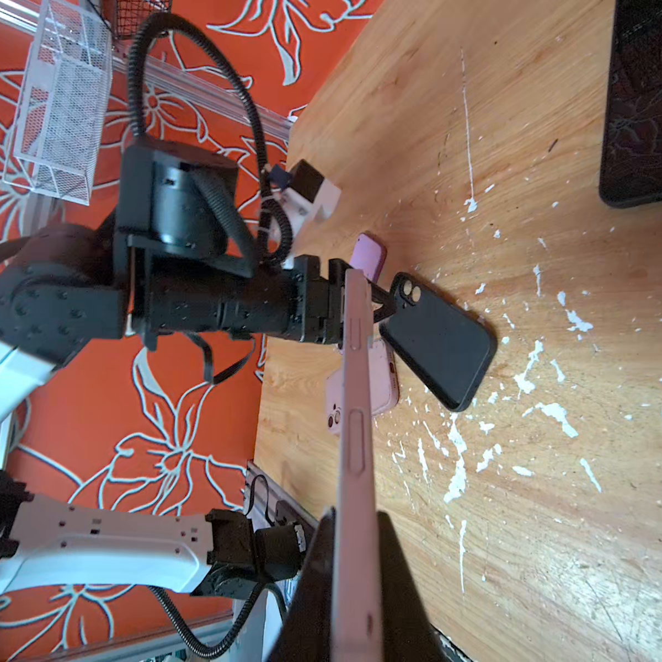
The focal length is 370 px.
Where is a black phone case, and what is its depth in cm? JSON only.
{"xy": [446, 346], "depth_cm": 34.0}
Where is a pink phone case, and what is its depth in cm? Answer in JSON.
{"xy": [383, 362], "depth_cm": 41.3}
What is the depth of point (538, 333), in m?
0.268
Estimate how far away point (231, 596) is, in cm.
45.1
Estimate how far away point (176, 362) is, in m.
0.756
